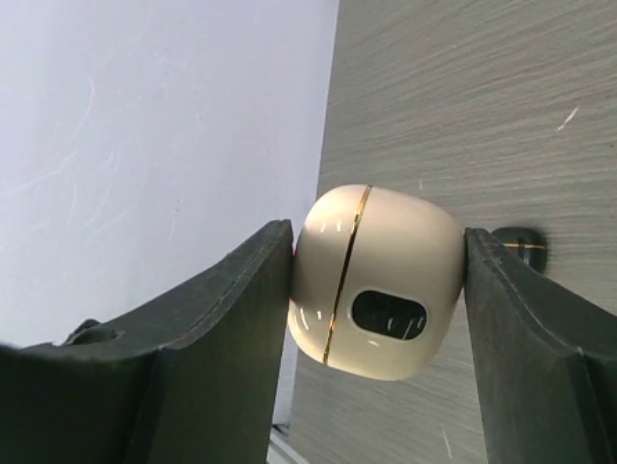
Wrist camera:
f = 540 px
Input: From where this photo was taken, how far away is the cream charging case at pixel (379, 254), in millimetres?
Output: About 131 mm.
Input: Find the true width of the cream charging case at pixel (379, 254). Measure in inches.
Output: About 1.6 in.
